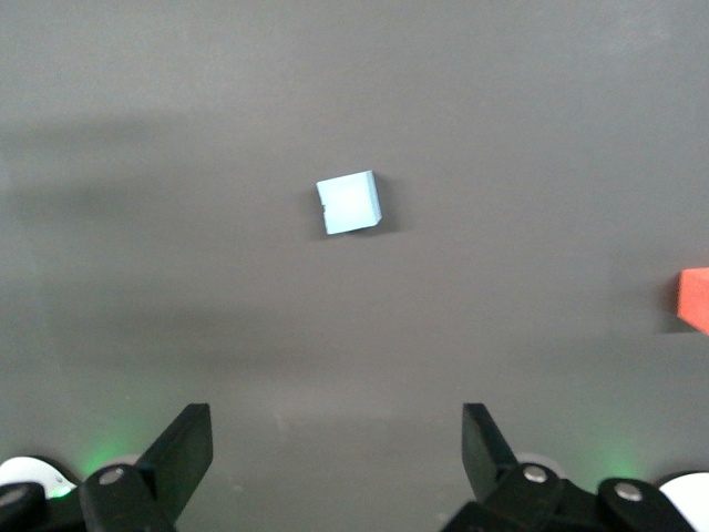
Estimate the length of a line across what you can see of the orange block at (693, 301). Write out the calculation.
True size ≈ 6.9 cm
Endpoints: (693, 268), (693, 326)
Size in the image = 326 - 268 = 58 px
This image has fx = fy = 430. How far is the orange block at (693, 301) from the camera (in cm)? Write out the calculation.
Distance from the camera = focal length * true size / size in the image = 430 * 6.9 / 58 = 51.2 cm
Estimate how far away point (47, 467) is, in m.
0.701
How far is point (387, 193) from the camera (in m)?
0.540
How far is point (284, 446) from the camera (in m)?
0.652
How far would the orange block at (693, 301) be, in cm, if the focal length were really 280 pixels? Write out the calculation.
Distance from the camera = focal length * true size / size in the image = 280 * 6.9 / 58 = 33.3 cm
